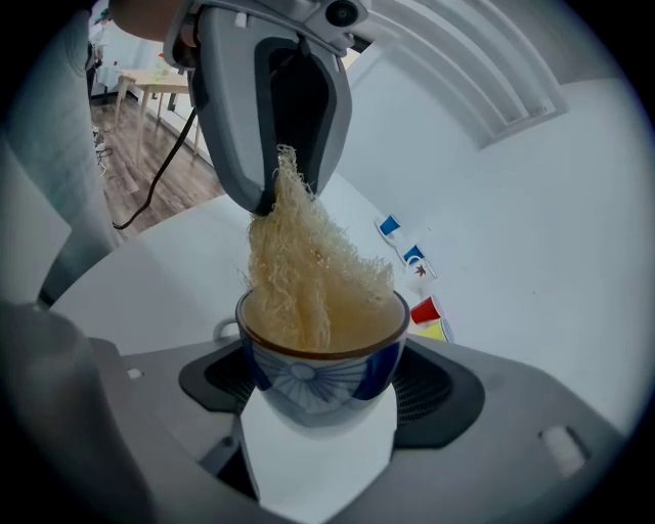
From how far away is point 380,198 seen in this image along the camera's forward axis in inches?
44.11

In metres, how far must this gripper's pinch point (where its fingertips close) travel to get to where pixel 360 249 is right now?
0.353

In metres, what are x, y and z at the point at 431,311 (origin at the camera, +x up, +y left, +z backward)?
(-0.144, -0.273, -0.342)

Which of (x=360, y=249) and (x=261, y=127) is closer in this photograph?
(x=261, y=127)

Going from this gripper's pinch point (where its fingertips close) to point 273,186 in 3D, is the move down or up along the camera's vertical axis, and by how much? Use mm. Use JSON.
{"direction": "up", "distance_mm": 82}

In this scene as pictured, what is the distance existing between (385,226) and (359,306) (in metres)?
0.616

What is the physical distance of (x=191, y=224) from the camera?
17.6 cm

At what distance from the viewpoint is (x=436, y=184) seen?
92.7 cm

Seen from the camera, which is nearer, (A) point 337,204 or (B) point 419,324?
(B) point 419,324

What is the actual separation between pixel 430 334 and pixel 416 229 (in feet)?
2.377

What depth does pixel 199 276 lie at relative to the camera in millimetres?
150

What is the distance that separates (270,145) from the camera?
5.1cm

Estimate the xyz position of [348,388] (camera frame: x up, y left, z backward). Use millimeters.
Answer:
(-61, -10, -58)

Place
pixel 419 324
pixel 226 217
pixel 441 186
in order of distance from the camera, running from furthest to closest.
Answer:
pixel 441 186 > pixel 419 324 > pixel 226 217

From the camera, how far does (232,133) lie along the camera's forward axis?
39 mm

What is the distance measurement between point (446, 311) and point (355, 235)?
0.377 meters

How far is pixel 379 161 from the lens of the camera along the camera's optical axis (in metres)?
0.982

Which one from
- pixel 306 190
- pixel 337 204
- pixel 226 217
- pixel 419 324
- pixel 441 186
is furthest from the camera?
pixel 441 186

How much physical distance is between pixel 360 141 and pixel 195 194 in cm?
137.0

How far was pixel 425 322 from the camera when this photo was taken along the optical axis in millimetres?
366

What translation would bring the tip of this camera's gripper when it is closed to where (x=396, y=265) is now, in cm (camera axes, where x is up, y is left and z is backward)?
(1.9, -26.5, -43.0)

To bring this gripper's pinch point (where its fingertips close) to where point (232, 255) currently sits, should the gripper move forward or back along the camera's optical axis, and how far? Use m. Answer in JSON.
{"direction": "forward", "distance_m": 0.086}

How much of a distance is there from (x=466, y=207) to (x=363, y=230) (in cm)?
56.9

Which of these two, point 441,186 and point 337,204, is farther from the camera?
point 441,186

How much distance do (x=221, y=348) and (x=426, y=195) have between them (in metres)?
1.328

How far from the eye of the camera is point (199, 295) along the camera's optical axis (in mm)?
139

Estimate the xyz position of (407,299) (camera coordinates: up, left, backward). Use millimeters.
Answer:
(-135, -254, -438)
